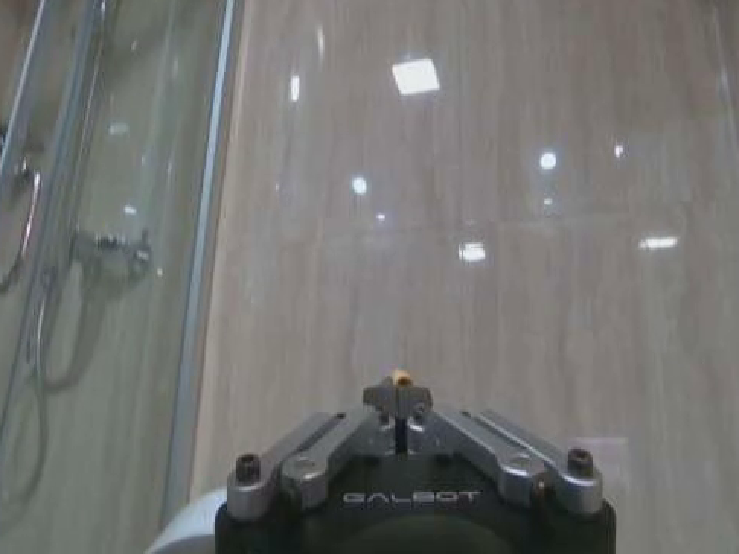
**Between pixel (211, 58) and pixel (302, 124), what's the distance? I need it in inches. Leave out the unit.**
12.6

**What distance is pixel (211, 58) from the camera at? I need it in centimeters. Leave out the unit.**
128.7

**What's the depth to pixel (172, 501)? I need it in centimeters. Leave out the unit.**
102.4

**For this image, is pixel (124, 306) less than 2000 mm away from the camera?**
yes

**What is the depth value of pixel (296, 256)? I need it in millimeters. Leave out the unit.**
1102

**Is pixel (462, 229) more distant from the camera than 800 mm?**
yes

